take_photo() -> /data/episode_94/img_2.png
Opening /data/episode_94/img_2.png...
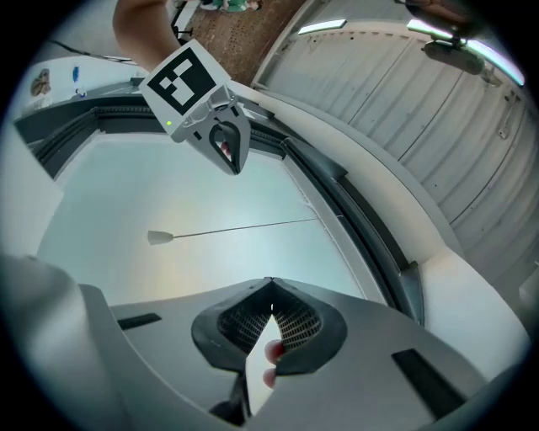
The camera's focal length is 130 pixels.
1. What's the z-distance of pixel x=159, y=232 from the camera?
15.6 centimeters
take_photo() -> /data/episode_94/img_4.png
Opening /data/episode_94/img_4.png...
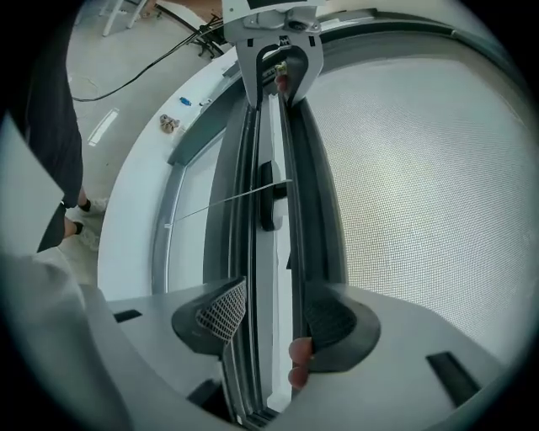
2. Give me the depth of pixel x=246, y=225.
15.7 centimeters
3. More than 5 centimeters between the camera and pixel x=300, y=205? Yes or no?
yes
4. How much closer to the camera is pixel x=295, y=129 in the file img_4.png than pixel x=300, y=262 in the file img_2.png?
12.0 centimeters
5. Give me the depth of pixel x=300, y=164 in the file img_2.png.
44.6 centimeters
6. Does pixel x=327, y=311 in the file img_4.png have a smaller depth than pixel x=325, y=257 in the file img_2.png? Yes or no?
yes
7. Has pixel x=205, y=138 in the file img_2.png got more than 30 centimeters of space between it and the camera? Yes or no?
no
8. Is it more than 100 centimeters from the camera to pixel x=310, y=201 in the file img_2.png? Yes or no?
no
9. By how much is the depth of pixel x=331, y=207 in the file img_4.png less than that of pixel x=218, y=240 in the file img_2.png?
9.2 centimeters
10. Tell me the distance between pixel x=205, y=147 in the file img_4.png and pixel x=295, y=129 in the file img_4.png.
56.2 centimeters
